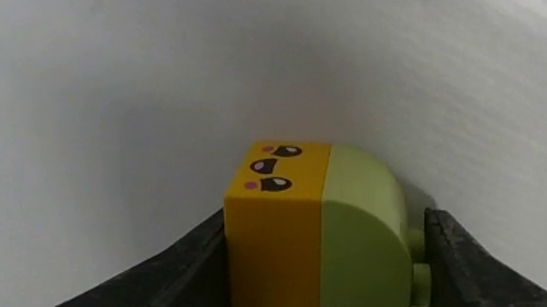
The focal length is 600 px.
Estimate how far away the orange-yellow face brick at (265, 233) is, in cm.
11.9
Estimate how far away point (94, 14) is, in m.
0.14
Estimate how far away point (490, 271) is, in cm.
10.0
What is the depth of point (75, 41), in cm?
13.7
